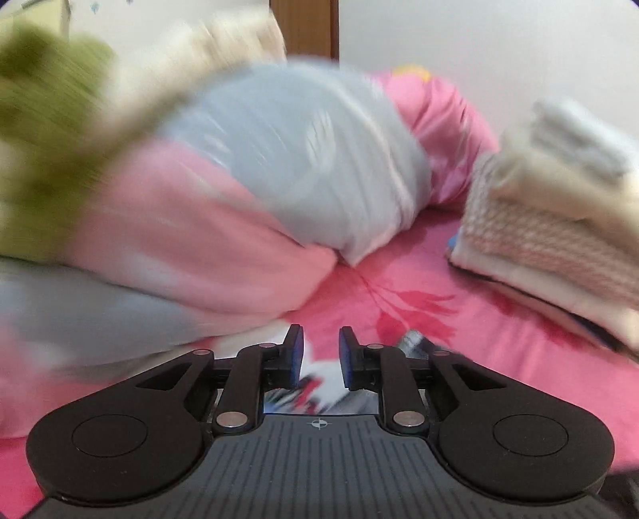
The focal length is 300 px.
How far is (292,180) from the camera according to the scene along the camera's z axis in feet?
0.802

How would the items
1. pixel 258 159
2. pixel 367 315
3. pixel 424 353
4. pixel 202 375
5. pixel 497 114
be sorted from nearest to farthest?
pixel 202 375 → pixel 258 159 → pixel 424 353 → pixel 367 315 → pixel 497 114

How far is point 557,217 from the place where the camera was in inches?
9.60

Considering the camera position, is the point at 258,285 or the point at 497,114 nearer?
the point at 258,285

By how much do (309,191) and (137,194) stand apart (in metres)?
0.146

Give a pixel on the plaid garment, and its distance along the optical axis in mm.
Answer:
[411, 341], 275 mm

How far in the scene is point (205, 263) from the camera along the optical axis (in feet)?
0.772

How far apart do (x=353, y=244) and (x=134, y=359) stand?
276mm

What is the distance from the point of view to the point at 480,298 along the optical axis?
333 mm

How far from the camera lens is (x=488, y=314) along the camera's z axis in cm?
30.9

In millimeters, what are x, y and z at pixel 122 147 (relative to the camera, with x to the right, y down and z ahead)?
(-148, -87, 177)

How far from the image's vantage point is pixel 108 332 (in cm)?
19.5

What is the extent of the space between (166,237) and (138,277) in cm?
4.0

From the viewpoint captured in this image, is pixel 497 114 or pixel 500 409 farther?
pixel 497 114

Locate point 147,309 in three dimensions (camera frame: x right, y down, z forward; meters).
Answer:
(-0.141, 0.038, 0.214)

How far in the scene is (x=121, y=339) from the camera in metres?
0.206

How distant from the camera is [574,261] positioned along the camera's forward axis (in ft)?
0.801

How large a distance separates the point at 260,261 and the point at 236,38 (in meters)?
0.251
